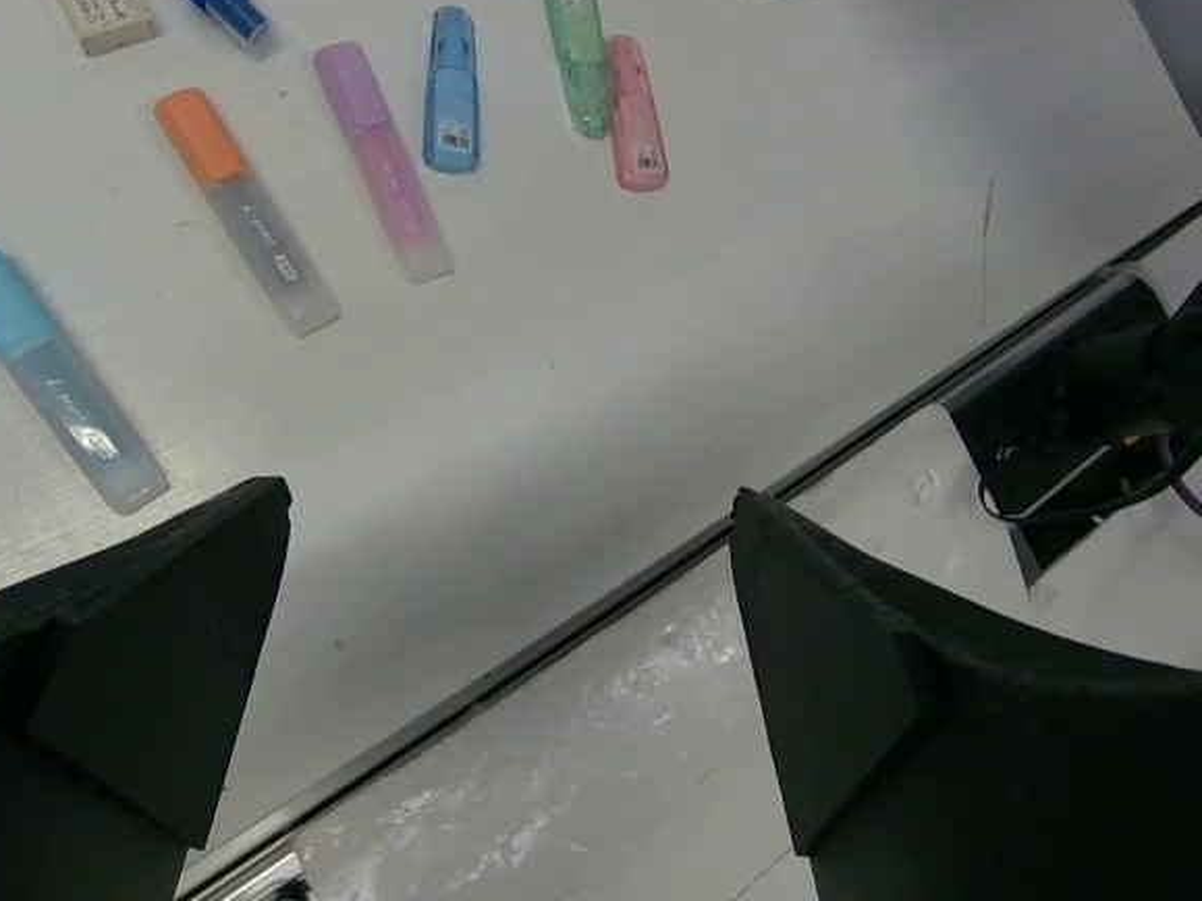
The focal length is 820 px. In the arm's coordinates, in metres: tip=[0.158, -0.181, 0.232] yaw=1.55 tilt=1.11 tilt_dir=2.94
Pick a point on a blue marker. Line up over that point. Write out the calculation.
Blue marker: pixel (451, 152)
Going straight down, the gripper lands at: (353, 539)
Error right in the picture ≈ 0.034 m
Error up in the picture ≈ 0.180 m
Picture right, in the arm's axes = (cos(yaw), sin(yaw)) = (cos(1.55), sin(1.55)) = (0.021, 1.000)
Picture up, in the arm's axes = (-sin(yaw), cos(yaw)) = (-1.000, 0.021)
Move = error right · picture right + error up · picture up = 0.034 · (0.021, 1.000) + 0.180 · (-1.000, 0.021) = (-0.179, 0.038) m
New position = tip + move = (0.158, -0.181) + (-0.179, 0.038) = (-0.021, -0.143) m
Length of the move = √((-0.179)² + 0.038²) = 0.183 m
Already lined up (within 0.02 m)? 0.183 ≥ 0.02, so no
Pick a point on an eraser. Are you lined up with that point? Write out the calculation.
Eraser: pixel (102, 3)
Going straight down, the gripper lands at: (353, 539)
Error right in the picture ≈ -0.119 m
Error up in the picture ≈ 0.221 m
Picture right, in the arm's axes = (cos(yaw), sin(yaw)) = (cos(1.55), sin(1.55)) = (0.021, 1.000)
Picture up, in the arm's axes = (-sin(yaw), cos(yaw)) = (-1.000, 0.021)
Move = error right · picture right + error up · picture up = -0.119 · (0.021, 1.000) + 0.221 · (-1.000, 0.021) = (-0.223, -0.114) m
New position = tip + move = (0.158, -0.181) + (-0.223, -0.114) = (-0.065, -0.295) m
Length of the move = √((-0.223)² + (-0.114)²) = 0.250 m
Lined up (within 0.02 m)? 0.250 ≥ 0.02, so no
